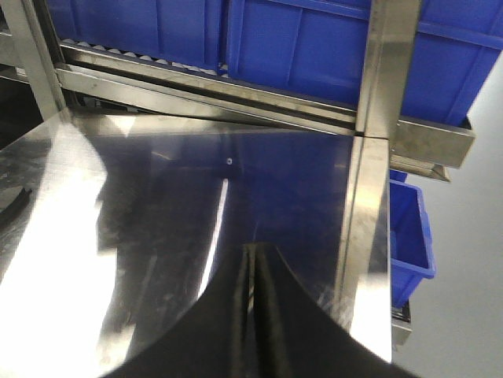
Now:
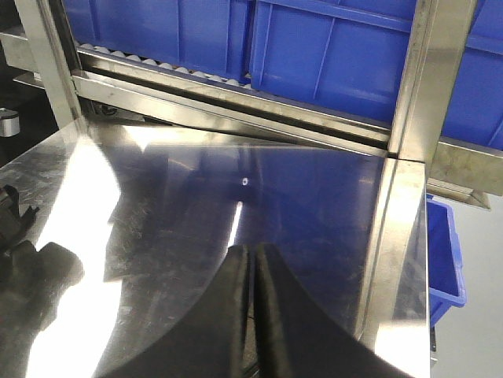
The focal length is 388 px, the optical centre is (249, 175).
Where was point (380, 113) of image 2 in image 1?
[347, 96]
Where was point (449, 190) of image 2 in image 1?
[413, 166]
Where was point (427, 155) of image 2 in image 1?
[390, 132]
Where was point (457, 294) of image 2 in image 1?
[427, 267]
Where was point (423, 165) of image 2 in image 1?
[386, 141]
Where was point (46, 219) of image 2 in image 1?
[38, 199]
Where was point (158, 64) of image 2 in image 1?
[138, 56]
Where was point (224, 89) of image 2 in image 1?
[203, 78]
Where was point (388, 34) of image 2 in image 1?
[352, 22]
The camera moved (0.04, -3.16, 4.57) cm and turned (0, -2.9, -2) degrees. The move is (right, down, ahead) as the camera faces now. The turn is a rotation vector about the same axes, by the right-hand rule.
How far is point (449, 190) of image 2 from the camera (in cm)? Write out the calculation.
In image 1: (413, 166)
Lens distortion: small
Without the rotation = (413, 166) rotated by (0, 2.9, 2) degrees = (437, 172)
Shift in y = 172 - 190 = -18 px
Pixels from centre = 172 - 175 = -3 px
Depth = (focal length × move down - pixels from centre × move ahead) / shift = (388 × (-3.16) - (-3) × 4.57) / (-18) = (-1226.08 - (-13.71)) / (-18) = -1212.37 / (-18) = 67.4 cm
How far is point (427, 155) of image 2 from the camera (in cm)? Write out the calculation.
In image 1: (390, 132)
Lens distortion: small
Without the rotation = (390, 132) rotated by (0, 2.9, 2) degrees = (414, 137)
Shift in y = 137 - 155 = -18 px
Pixels from centre = 137 - 175 = -38 px
Depth = (focal length × move down - pixels from centre × move ahead) / shift = (388 × (-3.16) - (-38) × 4.57) / (-18) = (-1226.08 - (-173.66)) / (-18) = -1052.42 / (-18) = 58.5 cm
